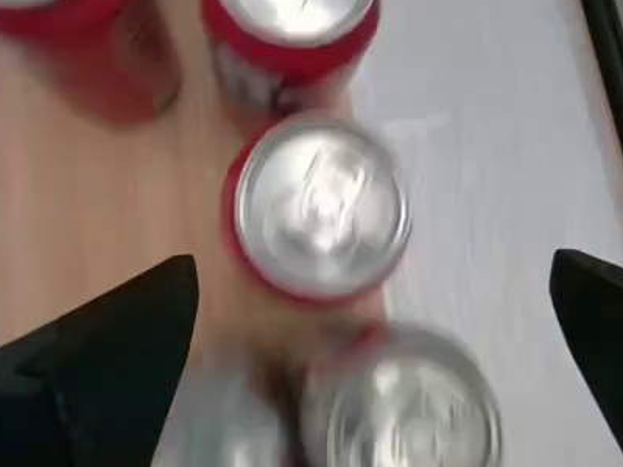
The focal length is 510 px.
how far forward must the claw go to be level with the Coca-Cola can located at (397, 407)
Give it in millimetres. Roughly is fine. ~19 mm
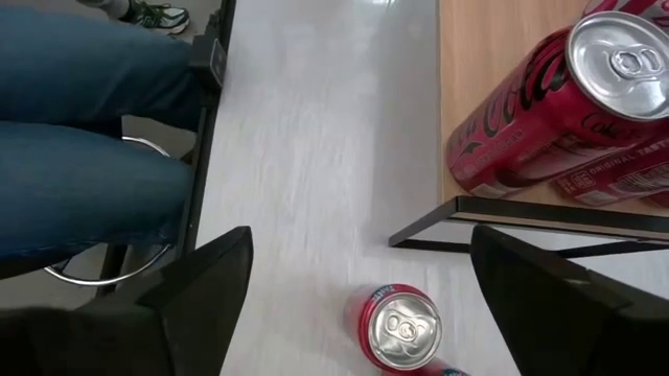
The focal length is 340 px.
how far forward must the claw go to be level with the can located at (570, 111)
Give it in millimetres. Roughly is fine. ~56 mm
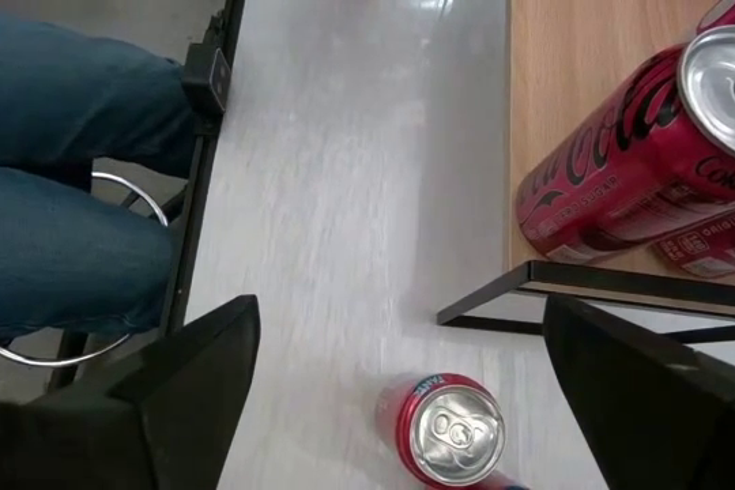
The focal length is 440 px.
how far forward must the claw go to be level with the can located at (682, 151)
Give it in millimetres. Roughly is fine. ~55 mm
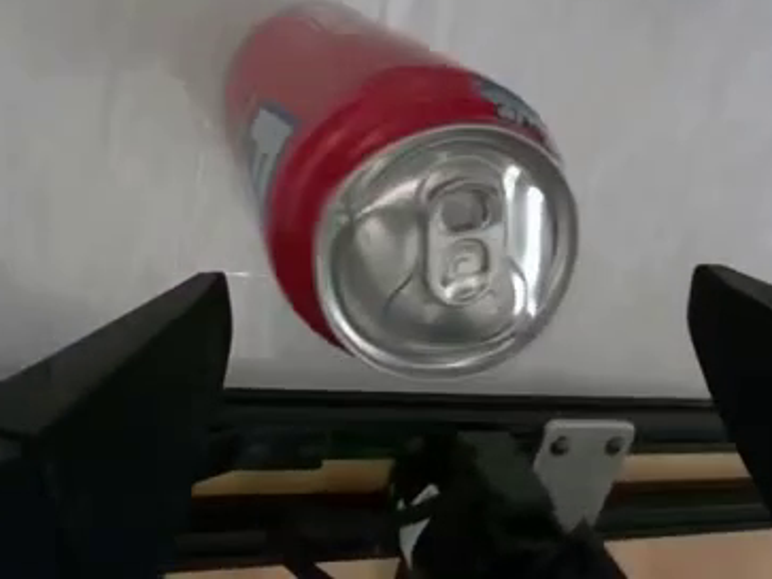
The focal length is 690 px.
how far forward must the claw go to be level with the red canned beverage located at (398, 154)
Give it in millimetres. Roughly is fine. ~20 mm
